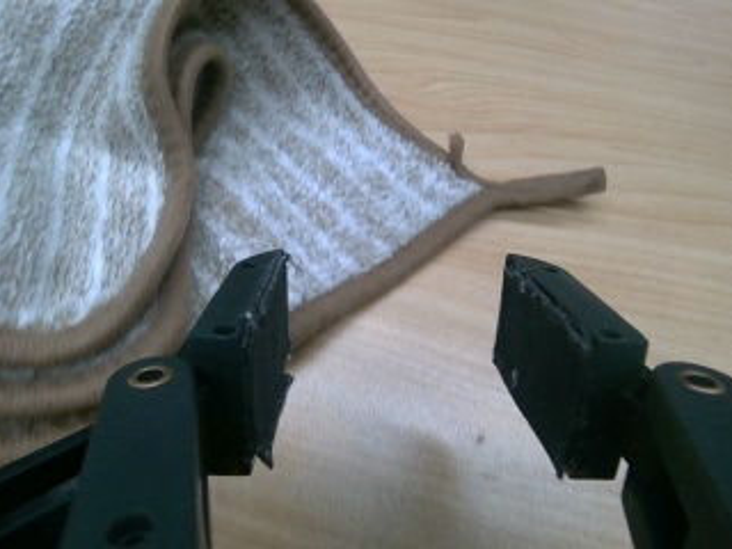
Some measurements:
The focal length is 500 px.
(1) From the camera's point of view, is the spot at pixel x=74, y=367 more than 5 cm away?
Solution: yes
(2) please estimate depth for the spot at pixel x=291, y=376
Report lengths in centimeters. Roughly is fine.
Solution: 13 cm
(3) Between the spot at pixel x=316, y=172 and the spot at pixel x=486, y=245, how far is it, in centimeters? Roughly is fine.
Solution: 6 cm
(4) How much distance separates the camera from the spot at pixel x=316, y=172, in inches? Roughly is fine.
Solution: 7 in
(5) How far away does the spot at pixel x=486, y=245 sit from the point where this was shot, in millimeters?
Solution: 168 mm
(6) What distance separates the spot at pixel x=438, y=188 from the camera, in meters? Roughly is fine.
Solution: 0.18 m
